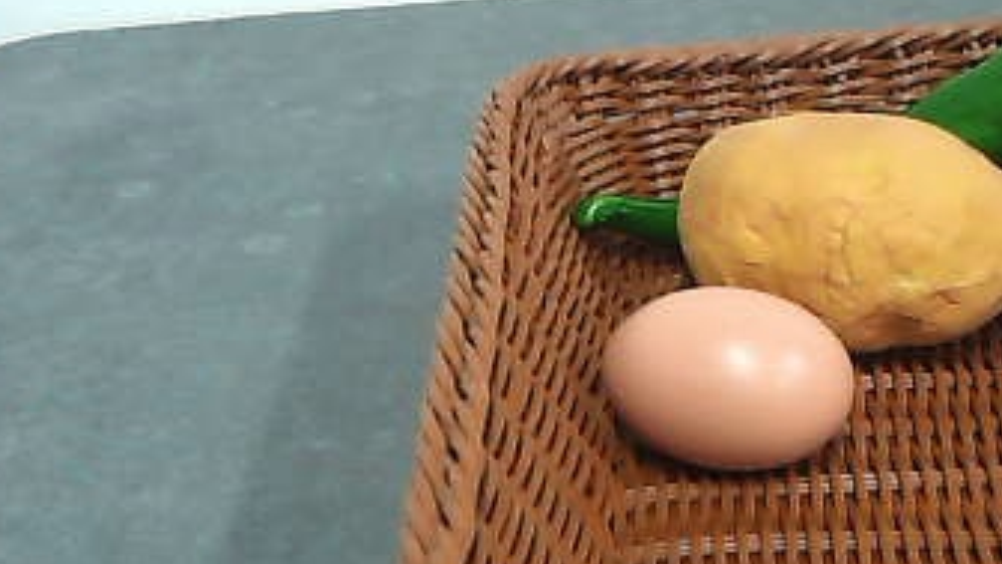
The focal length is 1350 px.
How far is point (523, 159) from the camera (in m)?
0.39
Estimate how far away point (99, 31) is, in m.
0.70
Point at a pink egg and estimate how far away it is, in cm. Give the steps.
Pixel: (729, 380)
Opposite edges: (603, 377), (854, 377)
Size in pixels = 854 - 603 = 251 px
True size ≈ 5.9 cm
Distance = focal length * true size / size in pixels = 1350 * 5.9 / 251 = 31.7 cm
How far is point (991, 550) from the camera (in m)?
0.30
